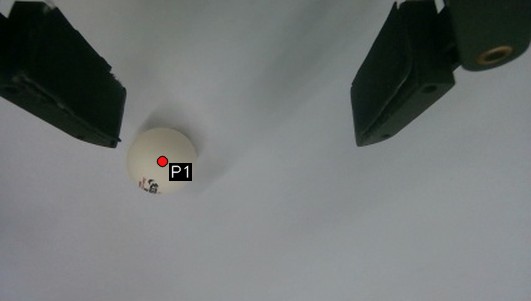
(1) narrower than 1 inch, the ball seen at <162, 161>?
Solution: no
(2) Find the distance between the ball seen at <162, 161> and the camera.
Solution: Roughly 5.8 inches from the viewpoint.
